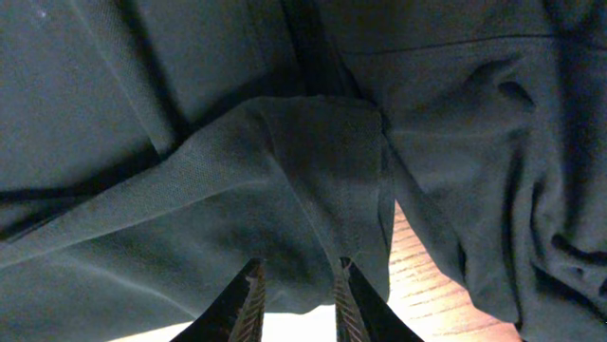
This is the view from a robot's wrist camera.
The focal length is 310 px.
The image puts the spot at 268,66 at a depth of 12.8 cm.
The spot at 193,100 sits 13.3 cm from the camera.
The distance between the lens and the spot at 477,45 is 11.4 cm.
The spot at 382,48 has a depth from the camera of 11.2 cm.
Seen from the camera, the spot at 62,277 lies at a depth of 15.8 cm.
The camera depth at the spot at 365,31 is 11.0 cm.
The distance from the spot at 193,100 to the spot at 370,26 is 7.8 cm.
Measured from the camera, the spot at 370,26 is 10.9 cm away.
